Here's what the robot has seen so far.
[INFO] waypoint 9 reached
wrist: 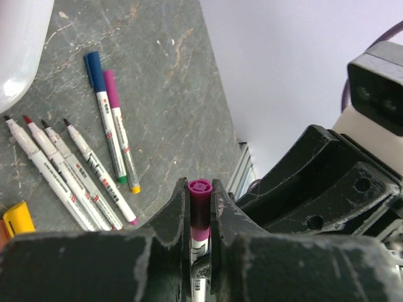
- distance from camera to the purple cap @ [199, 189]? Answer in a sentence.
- Measured from the camera, the purple cap @ [199, 189] is 124 millimeters away.
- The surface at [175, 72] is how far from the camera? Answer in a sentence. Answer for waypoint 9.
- The camera sees the surface at [175, 72] at a depth of 411 millimeters.
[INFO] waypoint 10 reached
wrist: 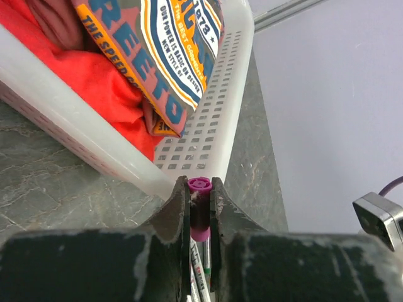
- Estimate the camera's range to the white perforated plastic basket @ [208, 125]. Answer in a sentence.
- Along the camera's viewing axis, the white perforated plastic basket @ [208, 125] is 238 millimeters out.
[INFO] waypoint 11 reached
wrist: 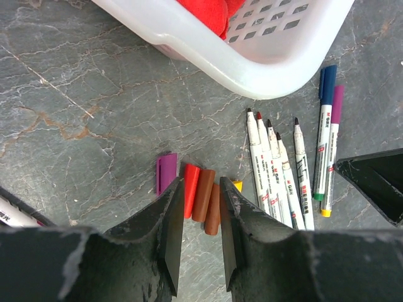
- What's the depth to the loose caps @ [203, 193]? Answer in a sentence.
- The estimated depth of the loose caps @ [203, 193] from the camera is 191 millimeters.
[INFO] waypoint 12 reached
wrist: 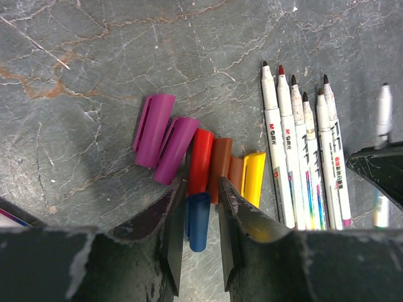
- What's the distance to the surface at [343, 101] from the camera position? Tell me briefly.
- The surface at [343, 101] is at a depth of 209 millimeters.
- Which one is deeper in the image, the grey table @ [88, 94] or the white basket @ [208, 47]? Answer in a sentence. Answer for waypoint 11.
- In terms of distance to the camera, between the white basket @ [208, 47] and the grey table @ [88, 94] the larger belongs to the grey table.
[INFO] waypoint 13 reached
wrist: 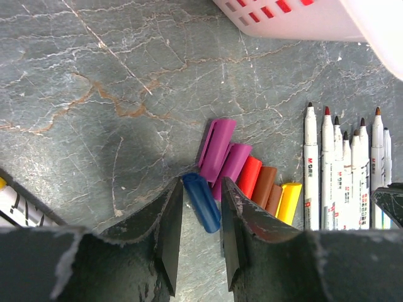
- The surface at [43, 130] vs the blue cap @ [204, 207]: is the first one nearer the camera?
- yes
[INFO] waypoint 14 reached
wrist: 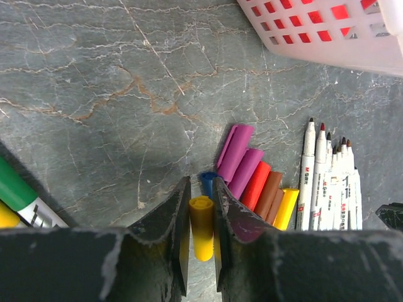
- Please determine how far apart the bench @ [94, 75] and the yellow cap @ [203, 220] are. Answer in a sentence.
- The vector from the bench @ [94, 75] to the yellow cap @ [203, 220] has a length of 92 millimeters.
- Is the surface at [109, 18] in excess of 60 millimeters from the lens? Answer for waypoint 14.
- yes
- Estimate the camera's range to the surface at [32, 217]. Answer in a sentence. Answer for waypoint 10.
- The estimated depth of the surface at [32, 217] from the camera is 174 millimeters.
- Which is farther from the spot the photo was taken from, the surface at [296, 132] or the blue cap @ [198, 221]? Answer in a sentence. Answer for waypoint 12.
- Comparing how far the surface at [296, 132] and the blue cap @ [198, 221] are from the camera, the farther is the surface at [296, 132].
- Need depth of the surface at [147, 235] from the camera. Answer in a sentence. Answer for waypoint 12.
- Along the camera's viewing axis, the surface at [147, 235] is 69 millimeters out.
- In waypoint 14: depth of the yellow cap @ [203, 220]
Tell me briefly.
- The scene depth at the yellow cap @ [203, 220] is 123 millimeters.
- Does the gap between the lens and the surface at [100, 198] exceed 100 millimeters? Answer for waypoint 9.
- yes
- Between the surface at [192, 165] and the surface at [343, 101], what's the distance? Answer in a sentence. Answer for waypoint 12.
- The distance of the surface at [192, 165] from the surface at [343, 101] is about 149 millimeters.
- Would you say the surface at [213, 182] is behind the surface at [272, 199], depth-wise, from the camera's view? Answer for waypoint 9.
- no
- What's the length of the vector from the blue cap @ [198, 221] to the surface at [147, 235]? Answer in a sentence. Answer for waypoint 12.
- A string stretched from the blue cap @ [198, 221] to the surface at [147, 235] would measure 84 millimeters.
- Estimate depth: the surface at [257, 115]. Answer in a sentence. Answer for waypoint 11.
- Seen from the camera, the surface at [257, 115] lies at a depth of 221 millimeters.
